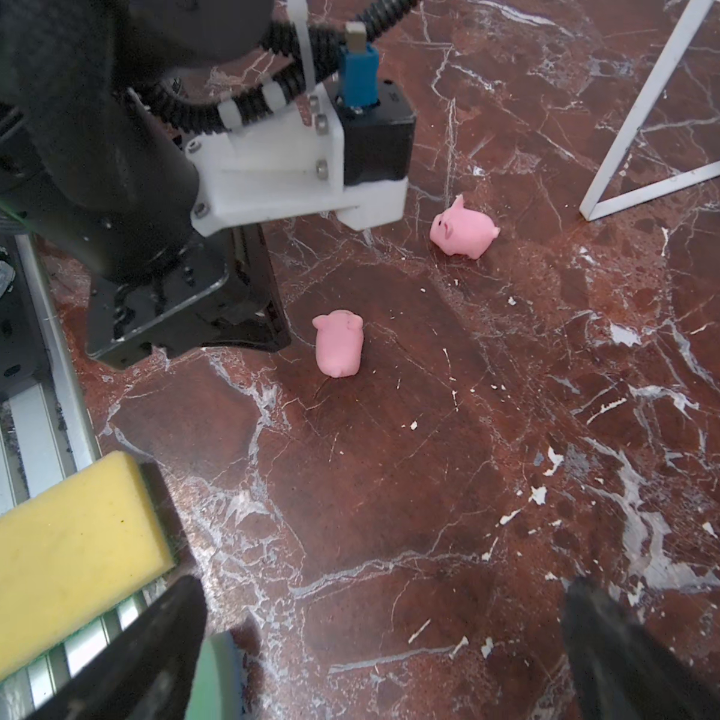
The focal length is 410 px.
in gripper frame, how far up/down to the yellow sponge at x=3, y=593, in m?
The gripper's vertical error to the yellow sponge at x=3, y=593, expressed in its own frame, is 0.104 m down.

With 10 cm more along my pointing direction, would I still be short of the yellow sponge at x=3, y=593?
No.

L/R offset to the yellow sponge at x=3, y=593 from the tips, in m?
0.189 m to the left to line up with the yellow sponge at x=3, y=593.

